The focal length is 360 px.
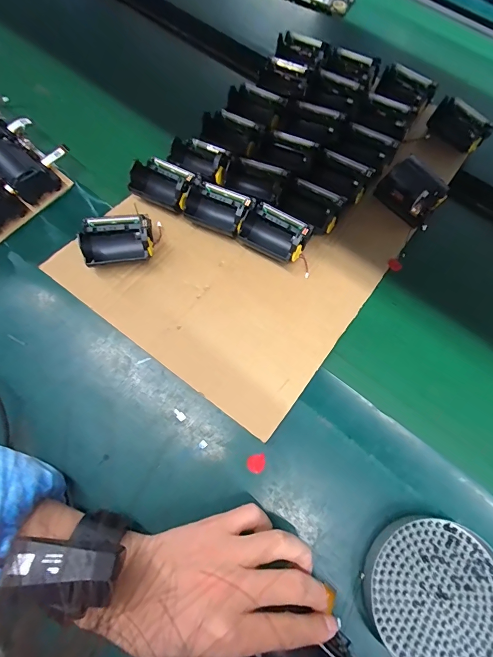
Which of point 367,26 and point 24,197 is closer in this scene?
point 24,197

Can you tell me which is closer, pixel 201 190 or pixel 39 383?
pixel 39 383

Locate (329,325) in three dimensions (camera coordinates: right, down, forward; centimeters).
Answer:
(8.9, -0.4, 38.4)

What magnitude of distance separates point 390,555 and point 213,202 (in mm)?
398

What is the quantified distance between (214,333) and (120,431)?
132 mm

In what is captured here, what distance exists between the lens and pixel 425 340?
1.287ft

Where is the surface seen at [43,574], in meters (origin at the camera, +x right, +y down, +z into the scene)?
(-0.123, 0.149, 0.216)

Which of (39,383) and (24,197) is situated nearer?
(39,383)

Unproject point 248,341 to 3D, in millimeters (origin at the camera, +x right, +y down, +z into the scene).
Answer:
(2, 13, 373)

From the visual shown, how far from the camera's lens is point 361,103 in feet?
1.483

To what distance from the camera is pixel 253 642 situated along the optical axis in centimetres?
23.3

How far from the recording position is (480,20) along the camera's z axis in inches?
24.66

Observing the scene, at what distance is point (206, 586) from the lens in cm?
24.7

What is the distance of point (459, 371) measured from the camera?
38.1 cm

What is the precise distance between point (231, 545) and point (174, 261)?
28.2 centimetres

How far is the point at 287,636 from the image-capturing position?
0.785ft

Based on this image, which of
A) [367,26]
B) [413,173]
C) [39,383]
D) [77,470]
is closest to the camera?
[77,470]

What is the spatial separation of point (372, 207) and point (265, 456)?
1.029ft

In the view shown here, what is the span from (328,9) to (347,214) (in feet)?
1.333

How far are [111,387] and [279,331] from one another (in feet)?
0.593

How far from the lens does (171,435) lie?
0.341 meters

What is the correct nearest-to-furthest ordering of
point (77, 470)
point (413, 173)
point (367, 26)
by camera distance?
point (77, 470), point (413, 173), point (367, 26)

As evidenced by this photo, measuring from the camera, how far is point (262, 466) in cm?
33.5
